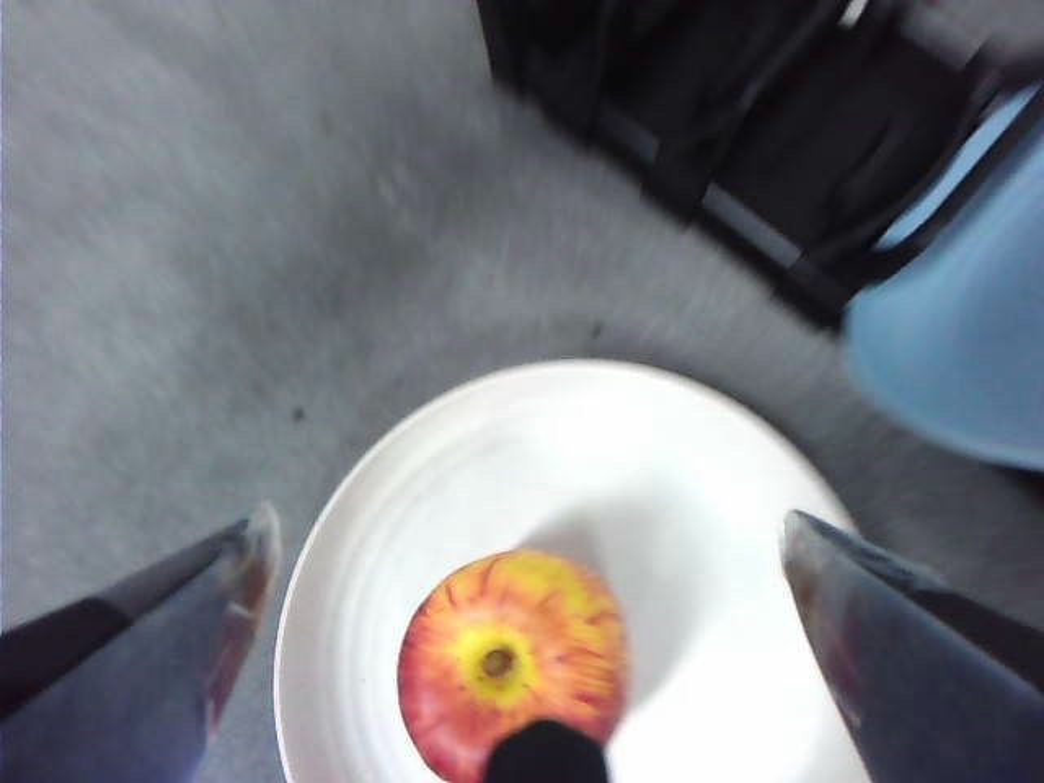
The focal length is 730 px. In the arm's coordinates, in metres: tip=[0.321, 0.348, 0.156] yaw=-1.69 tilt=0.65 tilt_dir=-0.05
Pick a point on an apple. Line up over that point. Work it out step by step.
Apple: at (509, 661)
Going straight down, the gripper lands at: (545, 555)
Gap right in the image ≈ -0.010 m
Gap up in the image ≈ -0.028 m
Image right, in the arm's axes = (cos(yaw), sin(yaw)) = (cos(-1.69), sin(-1.69)) = (-0.119, -0.993)
Image up, in the arm's axes = (-sin(yaw), cos(yaw)) = (0.993, -0.119)
Move = gap right * image right + gap up * image up = -0.010 * (-0.119, -0.993) + (-0.028) * (0.993, -0.119) = (-0.027, 0.013) m
Goal = tip + move = (0.321, 0.348) + (-0.027, 0.013) = (0.294, 0.361) m
Distance to move = sqrt((-0.027)^2 + 0.013^2) = 0.030 m
Lined up before the move (within 0.02 m)? 0.030 >= 0.02, so no
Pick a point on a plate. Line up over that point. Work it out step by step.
Plate: at (653, 473)
Going straight down, the gripper lands at: (545, 555)
Gap right in the image ≈ 0.037 m
Gap up in the image ≈ 0.032 m
Image right, in the arm's axes = (cos(yaw), sin(yaw)) = (cos(-1.69), sin(-1.69)) = (-0.119, -0.993)
Image up, in the arm's axes = (-sin(yaw), cos(yaw)) = (0.993, -0.119)
Move = gap right * image right + gap up * image up = 0.037 * (-0.119, -0.993) + 0.032 * (0.993, -0.119) = (0.027, -0.041) m
Goal = tip + move = (0.321, 0.348) + (0.027, -0.041) = (0.348, 0.307) m
Distance to move = sqrt(0.027^2 + (-0.041)^2) = 0.049 m
Lined up before the move (within 0.02 m)? 0.049 >= 0.02, so no
